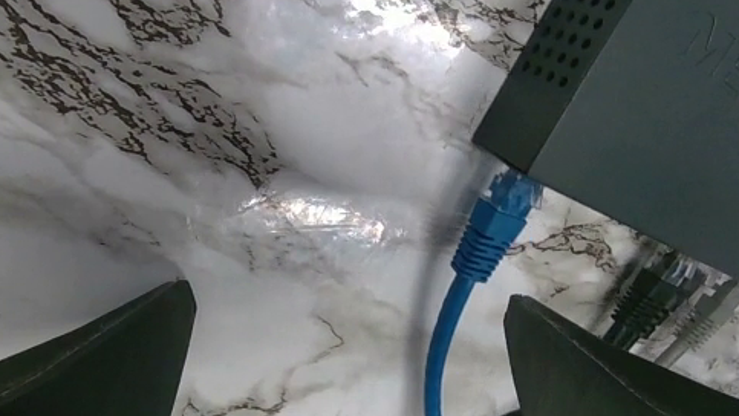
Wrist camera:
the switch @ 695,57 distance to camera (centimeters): 15.0
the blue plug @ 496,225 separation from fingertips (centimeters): 4.9
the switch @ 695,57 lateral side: right
